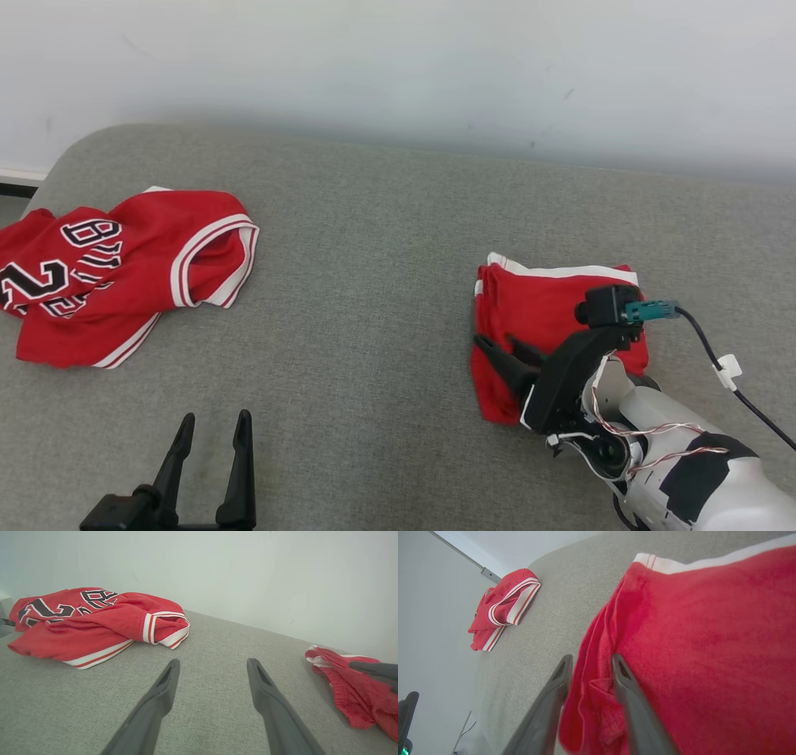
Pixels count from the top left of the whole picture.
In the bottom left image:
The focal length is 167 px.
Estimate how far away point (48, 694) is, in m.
0.18
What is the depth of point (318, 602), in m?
0.58
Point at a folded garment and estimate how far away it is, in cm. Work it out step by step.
Pixel: (355, 700)
Edges: (349, 723), (390, 687)
Apparent span = sqrt((390 - 349)**2 + (723 - 687)**2) = 55 px
Physical span ~ 7.0 cm
Distance = focal length * physical span / apparent span = 167 * 7.0 / 55 = 21.3 cm
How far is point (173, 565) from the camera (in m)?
0.56
